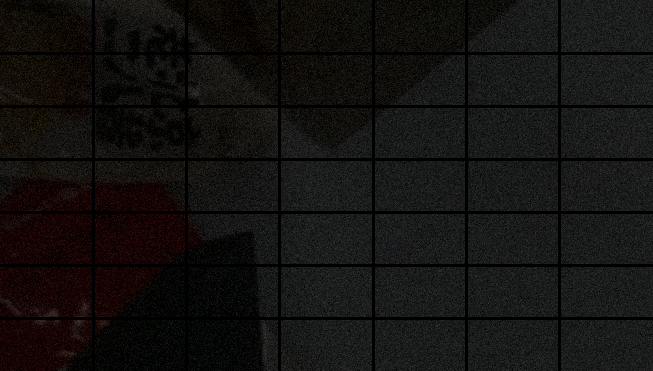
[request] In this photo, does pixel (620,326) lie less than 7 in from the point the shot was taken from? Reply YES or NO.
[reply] NO
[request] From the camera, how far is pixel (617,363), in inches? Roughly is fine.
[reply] ~11 in
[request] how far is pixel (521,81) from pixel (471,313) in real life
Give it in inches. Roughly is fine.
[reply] ~5 in
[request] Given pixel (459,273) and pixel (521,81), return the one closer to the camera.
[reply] pixel (459,273)
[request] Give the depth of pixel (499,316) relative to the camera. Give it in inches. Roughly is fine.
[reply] ~11 in
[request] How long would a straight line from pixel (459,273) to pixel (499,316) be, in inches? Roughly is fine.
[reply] ~1 in
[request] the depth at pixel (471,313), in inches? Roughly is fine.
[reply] ~11 in
